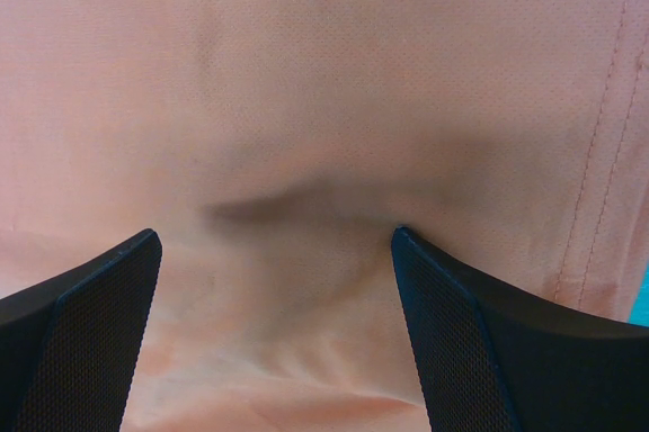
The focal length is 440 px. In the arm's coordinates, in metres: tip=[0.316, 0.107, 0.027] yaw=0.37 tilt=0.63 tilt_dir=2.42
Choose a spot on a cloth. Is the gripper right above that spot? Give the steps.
Cloth: at (289, 43)
Going straight down, the gripper lands at: (287, 222)
Error right in the image ≈ 0.002 m
Error up in the image ≈ 0.063 m
Image right, in the arm's axes = (cos(yaw), sin(yaw)) = (cos(0.37), sin(0.37)) = (0.932, 0.362)
Image up, in the arm's axes = (-sin(yaw), cos(yaw)) = (-0.362, 0.932)
Move = error right × image right + error up × image up = 0.002 × (0.932, 0.362) + 0.063 × (-0.362, 0.932) = (-0.021, 0.059) m
Goal = tip + move = (0.316, 0.107) + (-0.021, 0.059) = (0.295, 0.166) m
Distance to move = √((-0.021)² + 0.059²) = 0.063 m
Lined up (within 0.02 m)? 0.063 ≥ 0.02, so no
